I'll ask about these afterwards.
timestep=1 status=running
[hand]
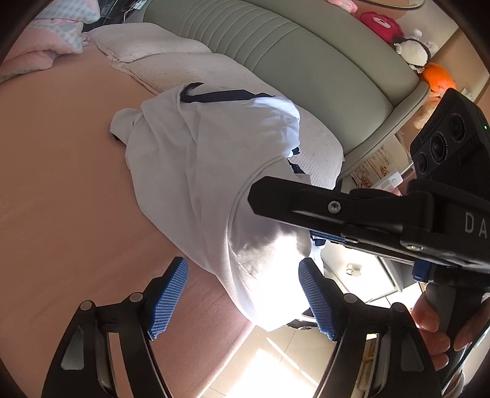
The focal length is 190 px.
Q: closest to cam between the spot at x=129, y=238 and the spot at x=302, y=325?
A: The spot at x=129, y=238
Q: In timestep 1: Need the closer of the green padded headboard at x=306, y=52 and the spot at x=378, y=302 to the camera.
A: The green padded headboard at x=306, y=52
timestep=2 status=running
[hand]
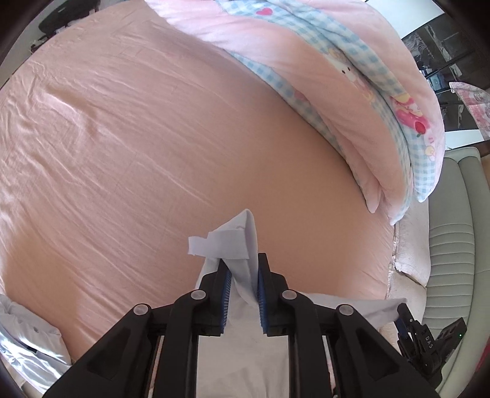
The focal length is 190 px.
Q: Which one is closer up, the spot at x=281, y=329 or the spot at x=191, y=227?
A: The spot at x=281, y=329
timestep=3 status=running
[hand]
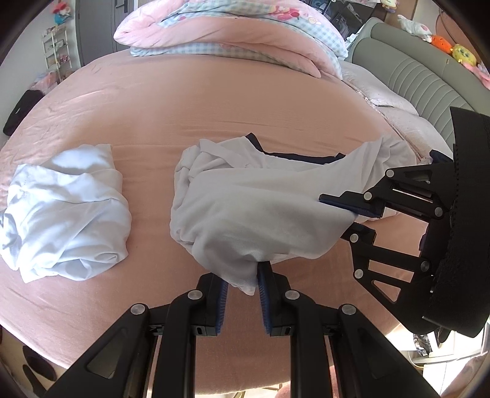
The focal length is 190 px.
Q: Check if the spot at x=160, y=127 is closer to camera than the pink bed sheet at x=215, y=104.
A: Yes
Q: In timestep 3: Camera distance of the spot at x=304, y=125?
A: Approximately 323 millimetres
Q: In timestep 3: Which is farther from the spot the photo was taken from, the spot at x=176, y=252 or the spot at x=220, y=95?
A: The spot at x=220, y=95
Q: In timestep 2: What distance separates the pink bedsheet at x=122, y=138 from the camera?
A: Approximately 271 millimetres
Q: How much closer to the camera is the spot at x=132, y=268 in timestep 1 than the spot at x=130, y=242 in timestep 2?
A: 83 millimetres
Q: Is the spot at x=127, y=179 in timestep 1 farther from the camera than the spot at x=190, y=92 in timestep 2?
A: No
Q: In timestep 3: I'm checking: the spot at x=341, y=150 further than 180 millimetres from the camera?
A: Yes
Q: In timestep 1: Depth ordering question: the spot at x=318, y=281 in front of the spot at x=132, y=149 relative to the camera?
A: Yes
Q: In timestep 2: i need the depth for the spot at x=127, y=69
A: Approximately 296 millimetres
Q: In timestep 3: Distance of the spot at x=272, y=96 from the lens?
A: Approximately 376 millimetres
